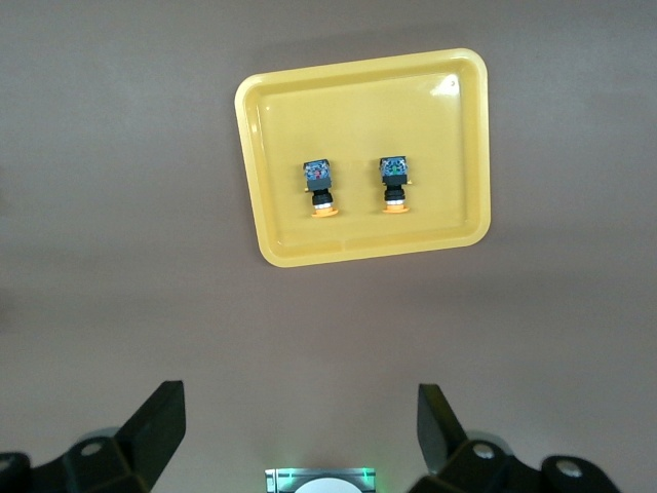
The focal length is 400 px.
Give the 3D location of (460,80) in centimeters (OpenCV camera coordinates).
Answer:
(17.6, -22.8, 53.7)

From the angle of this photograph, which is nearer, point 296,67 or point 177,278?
point 296,67

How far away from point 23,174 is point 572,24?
787mm

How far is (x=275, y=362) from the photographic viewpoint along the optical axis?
0.643 meters

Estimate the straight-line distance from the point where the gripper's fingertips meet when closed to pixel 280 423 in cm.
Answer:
56.5

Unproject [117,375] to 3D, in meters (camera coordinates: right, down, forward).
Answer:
(-0.351, 0.209, 0.647)

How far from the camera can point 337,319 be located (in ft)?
2.051

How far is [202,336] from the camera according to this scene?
631mm

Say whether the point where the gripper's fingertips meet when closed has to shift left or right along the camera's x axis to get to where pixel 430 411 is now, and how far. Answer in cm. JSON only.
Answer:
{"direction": "right", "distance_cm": 4.3}

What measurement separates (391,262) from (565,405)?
39.5cm

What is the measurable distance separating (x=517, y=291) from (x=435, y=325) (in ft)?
0.449

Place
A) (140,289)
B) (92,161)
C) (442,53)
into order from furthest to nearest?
1. (140,289)
2. (92,161)
3. (442,53)

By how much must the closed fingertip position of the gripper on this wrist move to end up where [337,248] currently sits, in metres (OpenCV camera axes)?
(0.020, -0.060, 0.424)

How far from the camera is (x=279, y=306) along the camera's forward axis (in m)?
0.619

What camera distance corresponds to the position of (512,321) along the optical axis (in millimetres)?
627

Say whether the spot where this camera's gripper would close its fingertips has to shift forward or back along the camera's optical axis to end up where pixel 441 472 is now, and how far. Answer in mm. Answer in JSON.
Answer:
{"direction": "back", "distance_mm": 68}

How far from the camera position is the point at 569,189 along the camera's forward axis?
0.576 metres

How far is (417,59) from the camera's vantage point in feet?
1.686

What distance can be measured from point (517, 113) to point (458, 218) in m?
0.165

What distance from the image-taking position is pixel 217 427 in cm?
67.3

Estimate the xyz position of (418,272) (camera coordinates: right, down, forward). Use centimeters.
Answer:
(13.3, 3.7, 60.6)

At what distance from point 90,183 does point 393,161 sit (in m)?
0.434

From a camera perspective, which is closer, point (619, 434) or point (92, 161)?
point (92, 161)

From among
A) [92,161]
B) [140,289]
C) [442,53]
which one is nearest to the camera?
[442,53]

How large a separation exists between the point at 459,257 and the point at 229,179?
359mm

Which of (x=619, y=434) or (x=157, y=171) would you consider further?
(x=619, y=434)

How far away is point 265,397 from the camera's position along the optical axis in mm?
659
